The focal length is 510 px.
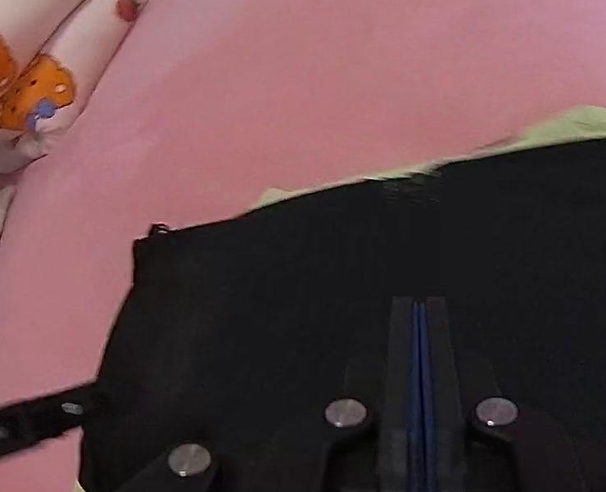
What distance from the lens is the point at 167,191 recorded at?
0.486m

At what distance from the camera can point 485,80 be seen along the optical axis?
0.286 m

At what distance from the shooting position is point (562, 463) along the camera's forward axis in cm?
5.9

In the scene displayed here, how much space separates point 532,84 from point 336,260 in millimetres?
154

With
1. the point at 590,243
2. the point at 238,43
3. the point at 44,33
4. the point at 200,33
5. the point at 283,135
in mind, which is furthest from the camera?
the point at 44,33

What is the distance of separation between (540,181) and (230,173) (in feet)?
0.894

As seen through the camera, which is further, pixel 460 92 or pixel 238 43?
pixel 238 43

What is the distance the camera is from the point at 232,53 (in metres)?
0.554

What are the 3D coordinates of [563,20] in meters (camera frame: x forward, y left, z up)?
(0.263, -0.162, 0.143)

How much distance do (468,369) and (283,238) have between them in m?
0.231

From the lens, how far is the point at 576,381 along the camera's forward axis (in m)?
0.169

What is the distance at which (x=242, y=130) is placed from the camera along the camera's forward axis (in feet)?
1.465

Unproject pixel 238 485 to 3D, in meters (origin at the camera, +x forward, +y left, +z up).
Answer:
(0.070, 0.011, -0.036)

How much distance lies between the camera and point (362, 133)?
0.337m

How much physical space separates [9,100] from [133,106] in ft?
1.363

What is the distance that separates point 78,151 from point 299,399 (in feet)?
2.263

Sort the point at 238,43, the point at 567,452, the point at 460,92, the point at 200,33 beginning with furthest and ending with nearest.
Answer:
the point at 200,33 > the point at 238,43 > the point at 460,92 > the point at 567,452

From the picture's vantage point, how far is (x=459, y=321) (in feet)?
0.701

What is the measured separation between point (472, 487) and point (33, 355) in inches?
23.81

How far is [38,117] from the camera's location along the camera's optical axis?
87.6 cm

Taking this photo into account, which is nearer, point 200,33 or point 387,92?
point 387,92

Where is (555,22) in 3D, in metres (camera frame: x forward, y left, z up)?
(0.268, -0.158, 0.143)

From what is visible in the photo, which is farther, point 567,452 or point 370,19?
point 370,19
